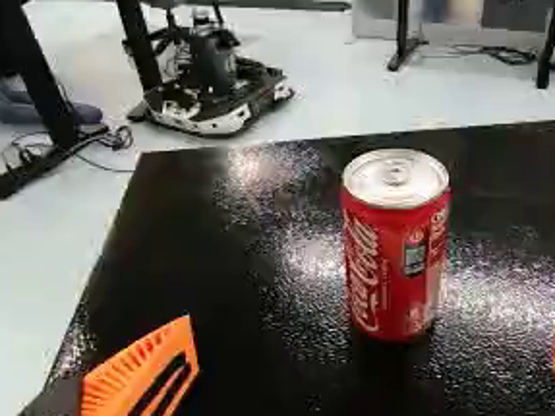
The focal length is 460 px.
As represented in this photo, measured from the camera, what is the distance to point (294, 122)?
7.553ft

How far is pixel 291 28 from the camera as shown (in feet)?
11.669

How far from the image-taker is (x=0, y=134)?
2495mm

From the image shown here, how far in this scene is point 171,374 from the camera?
0.174 m

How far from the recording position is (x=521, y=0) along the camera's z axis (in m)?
2.633

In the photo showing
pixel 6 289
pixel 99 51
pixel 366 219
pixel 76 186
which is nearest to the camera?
pixel 366 219

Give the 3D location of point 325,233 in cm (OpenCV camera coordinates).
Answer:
(3.9, 2.0, 36.4)

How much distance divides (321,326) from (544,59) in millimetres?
2708

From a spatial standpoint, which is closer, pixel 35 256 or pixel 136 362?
pixel 136 362

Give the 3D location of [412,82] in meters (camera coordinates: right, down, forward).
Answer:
(0.782, -0.724, 2.597)

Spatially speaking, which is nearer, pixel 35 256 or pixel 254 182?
pixel 254 182

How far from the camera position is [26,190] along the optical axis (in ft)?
6.700

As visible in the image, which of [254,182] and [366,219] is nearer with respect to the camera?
[366,219]

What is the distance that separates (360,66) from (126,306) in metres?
2.757

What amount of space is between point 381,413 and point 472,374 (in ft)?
0.192

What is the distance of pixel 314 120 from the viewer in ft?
7.552

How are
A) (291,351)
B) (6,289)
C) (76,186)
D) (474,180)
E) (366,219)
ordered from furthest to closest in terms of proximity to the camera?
(76,186)
(6,289)
(474,180)
(291,351)
(366,219)

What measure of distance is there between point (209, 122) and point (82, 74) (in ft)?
4.312

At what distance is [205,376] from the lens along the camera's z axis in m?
0.275

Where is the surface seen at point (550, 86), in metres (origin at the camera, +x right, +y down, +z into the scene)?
(1.546, -0.702, 2.419)

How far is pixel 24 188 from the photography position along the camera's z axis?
6.745 ft

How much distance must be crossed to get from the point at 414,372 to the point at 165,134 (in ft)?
7.148

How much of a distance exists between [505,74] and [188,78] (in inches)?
70.33
